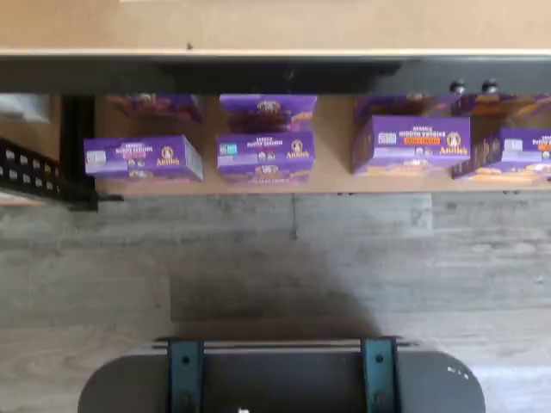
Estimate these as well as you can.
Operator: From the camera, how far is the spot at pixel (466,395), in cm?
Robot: I'd say 65.1 cm.
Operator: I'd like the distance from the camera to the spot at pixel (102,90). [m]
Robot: I'd say 0.329 m.
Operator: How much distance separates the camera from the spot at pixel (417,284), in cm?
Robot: Looks like 99.2 cm.
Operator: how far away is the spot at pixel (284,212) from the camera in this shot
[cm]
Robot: Approximately 100.2 cm.
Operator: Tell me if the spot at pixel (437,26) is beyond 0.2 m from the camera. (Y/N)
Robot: Y
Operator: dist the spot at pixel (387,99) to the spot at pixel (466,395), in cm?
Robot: Straight line: 42.5 cm.
